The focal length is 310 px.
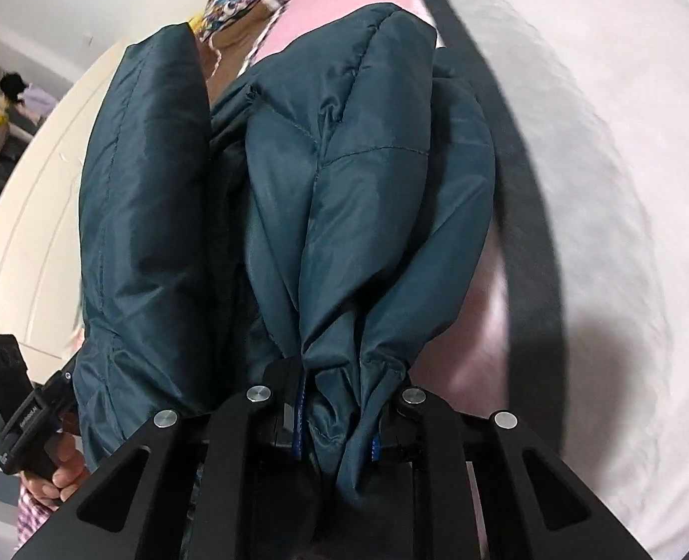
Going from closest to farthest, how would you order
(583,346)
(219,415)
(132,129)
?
(219,415), (583,346), (132,129)

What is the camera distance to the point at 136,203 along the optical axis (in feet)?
0.349

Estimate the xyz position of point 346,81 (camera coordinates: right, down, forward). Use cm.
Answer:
(0.2, -8.3, 10.8)

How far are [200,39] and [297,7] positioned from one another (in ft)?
2.164

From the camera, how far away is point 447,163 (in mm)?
121

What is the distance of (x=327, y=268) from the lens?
9.8 cm

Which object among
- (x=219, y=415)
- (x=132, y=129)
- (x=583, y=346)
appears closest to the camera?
(x=219, y=415)

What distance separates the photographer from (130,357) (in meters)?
0.102

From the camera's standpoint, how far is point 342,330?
0.308 feet

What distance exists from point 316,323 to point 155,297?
0.069 m

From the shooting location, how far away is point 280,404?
0.079m

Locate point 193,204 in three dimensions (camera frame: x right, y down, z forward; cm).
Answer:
(-7.2, -3.6, 13.0)

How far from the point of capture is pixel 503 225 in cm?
12.4

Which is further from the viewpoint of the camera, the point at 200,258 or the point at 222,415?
the point at 200,258

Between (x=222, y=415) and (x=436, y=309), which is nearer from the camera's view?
(x=222, y=415)

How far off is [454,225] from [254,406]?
93mm

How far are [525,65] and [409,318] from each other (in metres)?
0.196

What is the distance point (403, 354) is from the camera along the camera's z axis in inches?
3.89

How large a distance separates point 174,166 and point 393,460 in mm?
145

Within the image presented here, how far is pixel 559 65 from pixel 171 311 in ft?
0.877

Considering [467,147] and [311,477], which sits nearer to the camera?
[311,477]

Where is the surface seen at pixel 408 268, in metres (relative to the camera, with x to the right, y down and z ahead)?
(0.023, -0.004, 0.105)

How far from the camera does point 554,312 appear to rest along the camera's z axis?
0.332 feet
